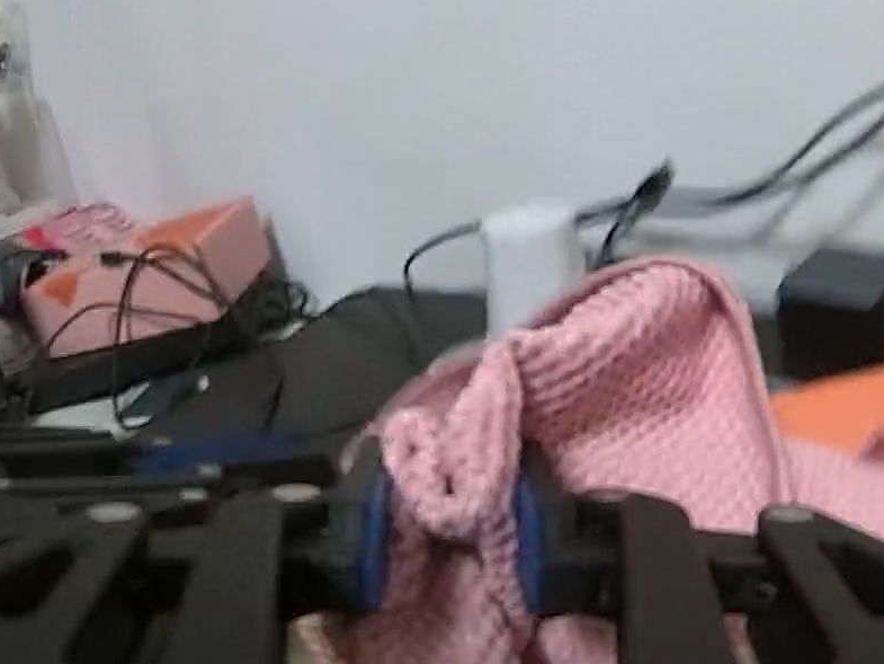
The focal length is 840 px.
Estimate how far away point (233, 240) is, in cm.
67.1
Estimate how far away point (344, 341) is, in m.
0.536
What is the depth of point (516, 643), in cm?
11.1
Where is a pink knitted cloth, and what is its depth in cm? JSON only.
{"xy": [640, 384], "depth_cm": 13.1}
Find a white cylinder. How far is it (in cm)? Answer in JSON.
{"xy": [534, 241], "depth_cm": 44.4}
